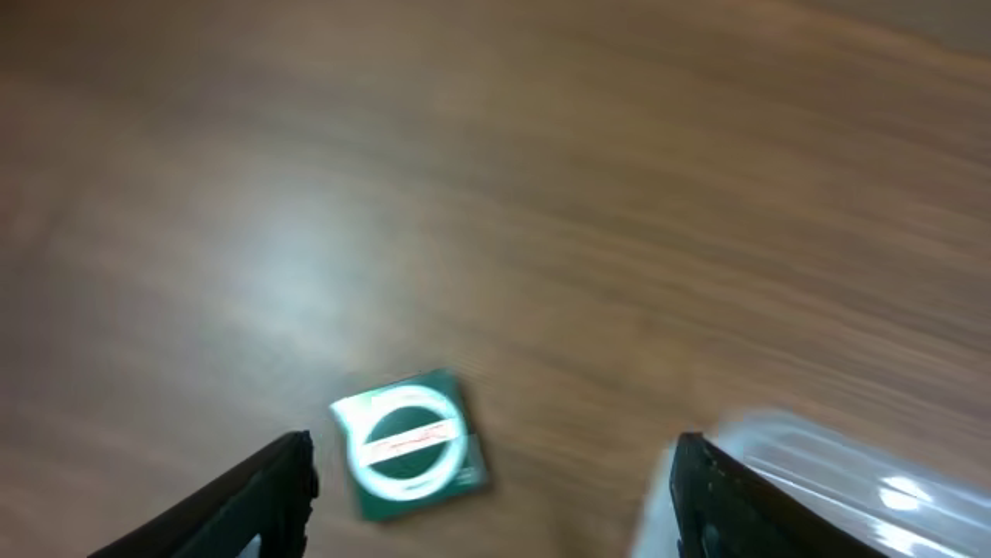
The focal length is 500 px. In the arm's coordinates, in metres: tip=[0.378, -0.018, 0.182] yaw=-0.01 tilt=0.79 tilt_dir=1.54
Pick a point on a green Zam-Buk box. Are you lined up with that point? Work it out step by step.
Green Zam-Buk box: pixel (414, 454)
Spot straight below the gripper: (486, 454)
Error right in the image ≈ -0.037 m
Error up in the image ≈ -0.001 m
Image right, in the arm's axes = (cos(yaw), sin(yaw)) = (cos(-0.01), sin(-0.01)) = (1.000, -0.010)
Image up, in the arm's axes = (-sin(yaw), cos(yaw)) = (0.010, 1.000)
Move = error right * image right + error up * image up = -0.037 * (1.000, -0.010) + (-0.001) * (0.010, 1.000) = (-0.037, -0.001) m
New position = tip + move = (0.378, -0.018) + (-0.037, -0.001) = (0.341, -0.019) m
Length of the move = sqrt((-0.037)^2 + (-0.001)^2) = 0.037 m
Lined up (within 0.02 m)? 0.037 >= 0.02, so no
